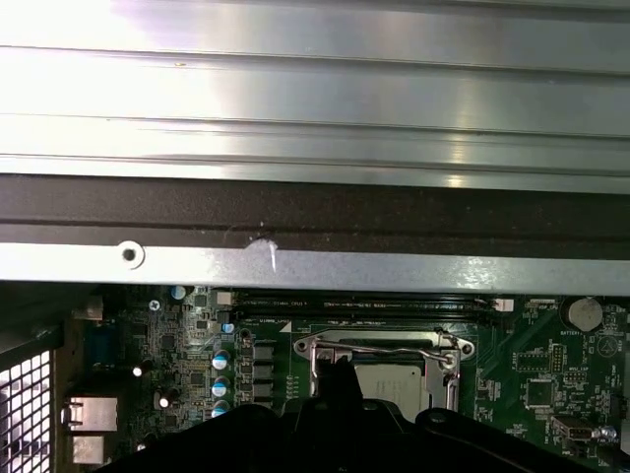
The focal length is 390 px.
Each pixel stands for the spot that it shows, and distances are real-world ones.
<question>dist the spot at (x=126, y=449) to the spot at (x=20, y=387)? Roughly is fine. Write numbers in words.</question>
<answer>eight centimetres</answer>
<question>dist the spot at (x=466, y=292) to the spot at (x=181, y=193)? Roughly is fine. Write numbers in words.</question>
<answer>five centimetres</answer>
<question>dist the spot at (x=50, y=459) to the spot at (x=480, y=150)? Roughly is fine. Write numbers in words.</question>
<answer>twenty-nine centimetres</answer>
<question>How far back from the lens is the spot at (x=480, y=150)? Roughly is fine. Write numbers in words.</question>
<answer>twenty-five centimetres</answer>
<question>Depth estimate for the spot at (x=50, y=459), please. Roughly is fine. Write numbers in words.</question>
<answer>eighteen centimetres</answer>
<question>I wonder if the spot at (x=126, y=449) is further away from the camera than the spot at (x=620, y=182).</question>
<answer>no</answer>
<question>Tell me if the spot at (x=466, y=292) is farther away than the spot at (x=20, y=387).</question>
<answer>no</answer>
